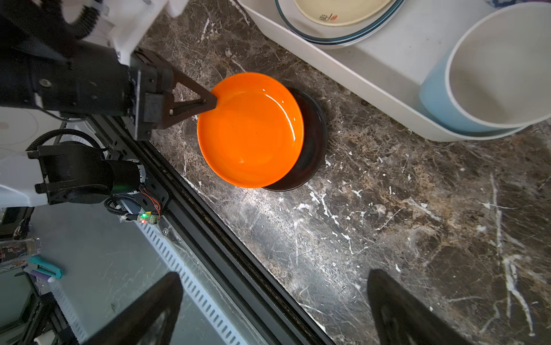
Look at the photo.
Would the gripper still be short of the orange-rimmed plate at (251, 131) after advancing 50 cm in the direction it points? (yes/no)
no
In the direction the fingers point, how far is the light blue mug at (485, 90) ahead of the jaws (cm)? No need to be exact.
16 cm
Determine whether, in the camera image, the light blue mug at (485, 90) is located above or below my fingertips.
above
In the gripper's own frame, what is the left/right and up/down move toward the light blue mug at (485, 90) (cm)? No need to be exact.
right: 24 cm, up: 7 cm
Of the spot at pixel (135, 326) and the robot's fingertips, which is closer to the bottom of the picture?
the spot at pixel (135, 326)
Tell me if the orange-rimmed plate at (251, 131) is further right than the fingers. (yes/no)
no
